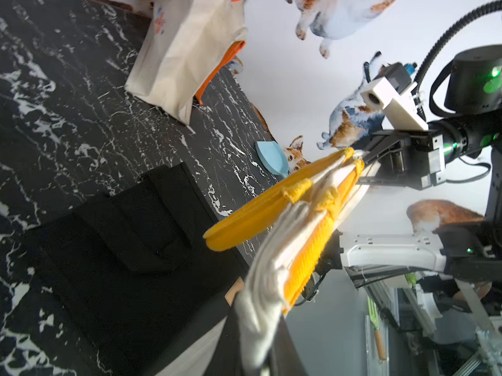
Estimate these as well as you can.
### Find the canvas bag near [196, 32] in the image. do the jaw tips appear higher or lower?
Lower

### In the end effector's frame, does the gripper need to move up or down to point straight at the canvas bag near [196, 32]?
up

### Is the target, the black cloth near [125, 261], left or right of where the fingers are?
left

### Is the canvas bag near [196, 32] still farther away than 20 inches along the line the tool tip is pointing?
No

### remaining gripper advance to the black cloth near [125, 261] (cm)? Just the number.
15.9

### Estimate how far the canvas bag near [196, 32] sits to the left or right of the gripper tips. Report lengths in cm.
left by 10.6

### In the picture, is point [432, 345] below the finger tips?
Yes

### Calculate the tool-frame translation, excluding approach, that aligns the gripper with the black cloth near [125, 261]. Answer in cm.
left by 18.6 / down by 14.2

